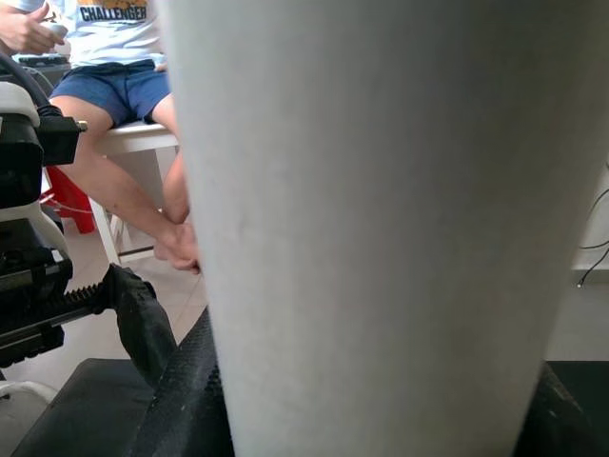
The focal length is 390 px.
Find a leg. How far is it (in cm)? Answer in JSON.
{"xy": [381, 208], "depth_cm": 4.6}
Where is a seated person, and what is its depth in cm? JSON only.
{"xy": [114, 95], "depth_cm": 94.5}
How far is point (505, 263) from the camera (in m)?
0.050
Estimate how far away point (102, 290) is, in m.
0.176
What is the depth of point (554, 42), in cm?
4.0
